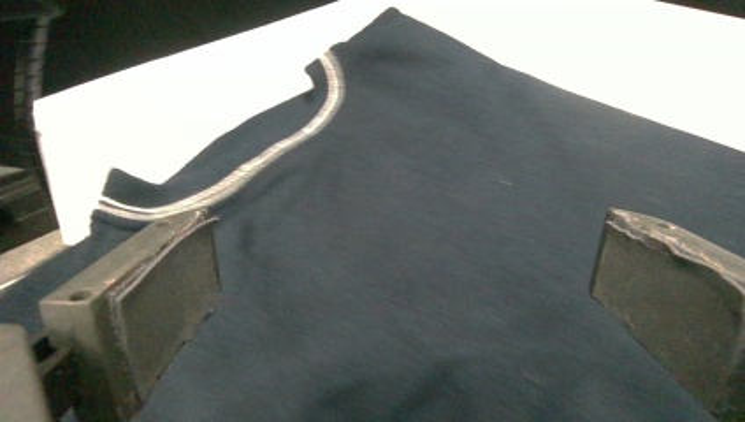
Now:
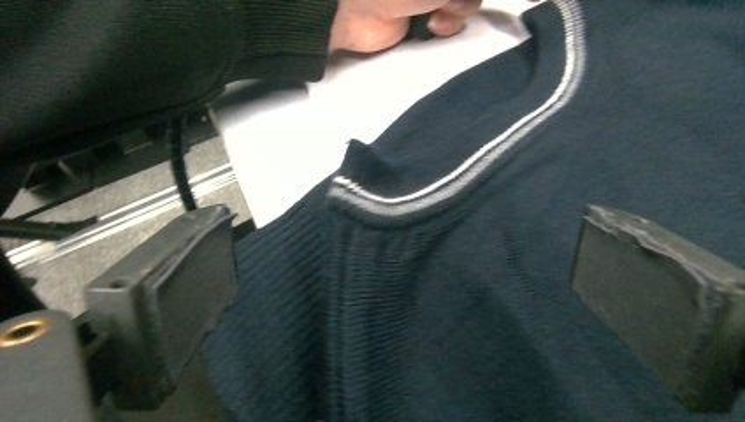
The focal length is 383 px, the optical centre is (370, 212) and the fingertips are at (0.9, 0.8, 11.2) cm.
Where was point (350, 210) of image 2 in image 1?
[107, 218]
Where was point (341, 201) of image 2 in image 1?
[101, 212]
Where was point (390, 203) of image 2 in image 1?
[152, 211]
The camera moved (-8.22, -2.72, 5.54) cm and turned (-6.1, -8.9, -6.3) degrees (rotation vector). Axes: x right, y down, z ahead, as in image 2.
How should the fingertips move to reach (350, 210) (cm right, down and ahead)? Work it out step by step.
Match in image 1: (107, 218)
Lens distortion: small
Corrected for the turn = (107, 218) rotated by (6.1, 8.9, 6.3) degrees = (188, 155)
Shift in x = 188 − 350 = -162 px
Pixels from centre = 188 − 370 = -182 px
Depth = (focal length × move right − pixels from centre × move ahead) ÷ shift = (383 × (-8.22) − (-182) × 5.54) ÷ (-162) = (-3148.26 − (-1008.28)) ÷ (-162) = -2139.98 ÷ (-162) = 13.2 cm
Right of the camera = (x − centre x) × depth ÷ focal length = (350 − 370) × 13.2 ÷ 383 = -0.7 cm
Down from the camera = (y − centre y) × depth ÷ focal length = (210 − 212) × 13.2 ÷ 383 = -0.1 cm
Offset = (right, down, depth) − fingertips = (-0.7, -0.1, 13.2) − (0.9, 0.8, 11.2) = (-1.6, -0.9, 2.0) cm
Between the fingers? no
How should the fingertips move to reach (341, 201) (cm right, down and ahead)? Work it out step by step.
Match in image 1: (101, 212)
Lens distortion: small
Corrected for the turn = (101, 212) rotated by (6.1, 8.9, 6.3) degrees = (183, 149)
Shift in x = 183 − 341 = -158 px
Pixels from centre = 183 − 370 = -187 px
Depth = (focal length × move right − pixels from centre × move ahead) ÷ shift = (383 × (-8.22) − (-187) × 5.54) ÷ (-158) = (-3148.26 − (-1035.98)) ÷ (-158) = -2112.28 ÷ (-158) = 13.4 cm
Right of the camera = (x − centre x) × depth ÷ focal length = (341 − 370) × 13.4 ÷ 383 = -1.0 cm
Down from the camera = (y − centre y) × depth ÷ focal length = (201 − 212) × 13.4 ÷ 383 = -0.4 cm
Offset = (right, down, depth) − fingertips = (-1.0, -0.4, 13.4) − (0.9, 0.8, 11.2) = (-1.9, -1.2, 2.2) cm
Between the fingers? no
